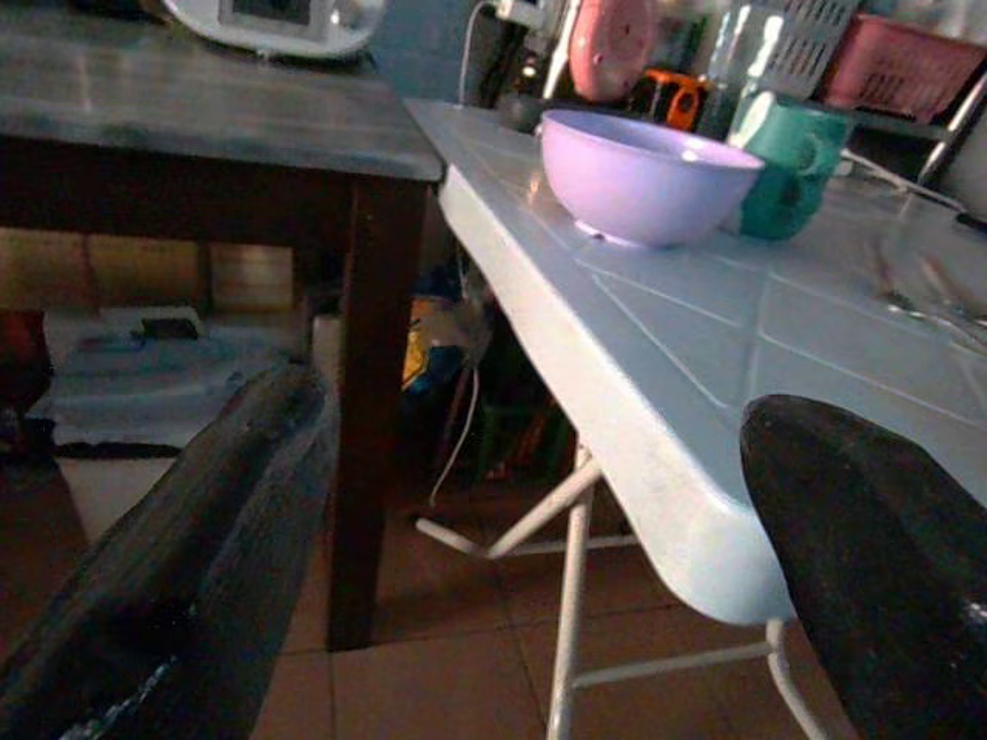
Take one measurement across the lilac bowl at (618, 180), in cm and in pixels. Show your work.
Real span ≈ 12.0 cm
Opposite edges: (544, 165), (738, 204)
Apparent span = √((738 − 544)² + (204 − 165)²) = 198 px
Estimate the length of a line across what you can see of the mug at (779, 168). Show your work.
Real span ≈ 9.1 cm
Opposite edges: (759, 236), (798, 105)
Apparent span = √((798 − 759)² + (236 − 105)²) = 137 px
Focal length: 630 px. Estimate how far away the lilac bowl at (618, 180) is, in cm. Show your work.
Distance = focal length × real span ÷ apparent span = 630 × 12.0 ÷ 198 = 38.2 cm
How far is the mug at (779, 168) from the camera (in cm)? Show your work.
Distance = focal length × real span ÷ apparent span = 630 × 9.1 ÷ 137 = 41.8 cm
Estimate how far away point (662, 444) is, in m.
0.212
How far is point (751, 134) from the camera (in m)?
0.437
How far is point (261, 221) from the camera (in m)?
0.512
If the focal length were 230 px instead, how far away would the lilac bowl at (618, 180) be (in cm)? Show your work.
Distance = focal length × real span ÷ apparent span = 230 × 12.0 ÷ 198 = 13.9 cm
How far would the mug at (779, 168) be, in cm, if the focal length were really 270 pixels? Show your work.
Distance = focal length × real span ÷ apparent span = 270 × 9.1 ÷ 137 = 17.9 cm
